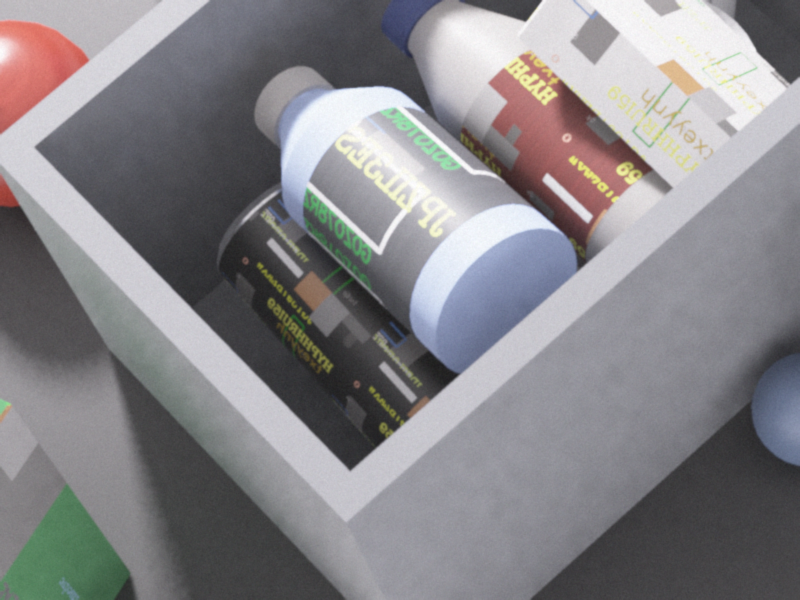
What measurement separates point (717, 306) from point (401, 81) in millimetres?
197

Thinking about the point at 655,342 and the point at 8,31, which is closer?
the point at 655,342

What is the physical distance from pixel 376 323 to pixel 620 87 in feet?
0.418

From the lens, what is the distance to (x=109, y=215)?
44.83 inches

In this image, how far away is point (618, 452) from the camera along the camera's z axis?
111.3cm

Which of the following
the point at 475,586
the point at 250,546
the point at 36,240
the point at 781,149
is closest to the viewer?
the point at 781,149

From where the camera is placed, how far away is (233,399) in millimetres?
1018

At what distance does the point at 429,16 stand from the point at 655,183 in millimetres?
113

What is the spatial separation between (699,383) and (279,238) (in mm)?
164

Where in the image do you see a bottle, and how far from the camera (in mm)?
(524,121), 1081 mm

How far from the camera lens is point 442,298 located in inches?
40.52

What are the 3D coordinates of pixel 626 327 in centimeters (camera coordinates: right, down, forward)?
(7.7, 0.9, 104.2)

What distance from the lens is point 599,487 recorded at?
1124mm

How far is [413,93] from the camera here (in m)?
1.233

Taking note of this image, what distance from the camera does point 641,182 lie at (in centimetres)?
106.3

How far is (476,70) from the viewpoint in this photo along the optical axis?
3.582 ft

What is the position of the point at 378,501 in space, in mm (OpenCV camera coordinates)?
(-7, 66, 998)
